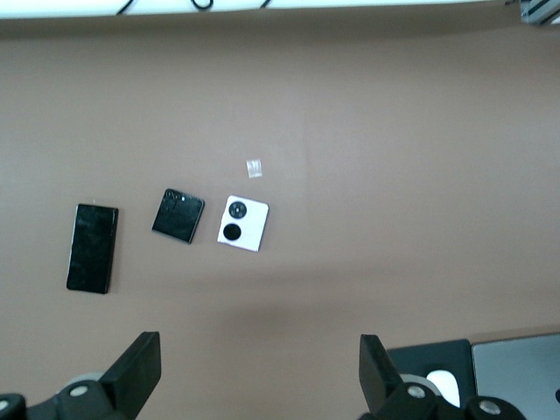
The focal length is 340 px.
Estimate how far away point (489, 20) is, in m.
0.600
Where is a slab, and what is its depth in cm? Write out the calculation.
Position in the image: (92, 248)
Edges: (87, 292), (97, 206)
Span in the image = sqrt((97 - 87)^2 + (292 - 206)^2) = 87 px
Real span ≈ 15.8 cm
Depth = focal length * real span / span in the image = 340 * 15.8 / 87 = 61.7 cm
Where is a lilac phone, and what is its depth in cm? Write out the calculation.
Position in the image: (243, 222)
Edges: (237, 247), (249, 199)
Span in the image = sqrt((249 - 237)^2 + (247 - 199)^2) = 49 px
Real span ≈ 8.8 cm
Depth = focal length * real span / span in the image = 340 * 8.8 / 49 = 61.1 cm
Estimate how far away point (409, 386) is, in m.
0.108
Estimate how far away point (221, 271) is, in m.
0.616
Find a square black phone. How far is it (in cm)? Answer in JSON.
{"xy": [177, 215], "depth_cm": 59.8}
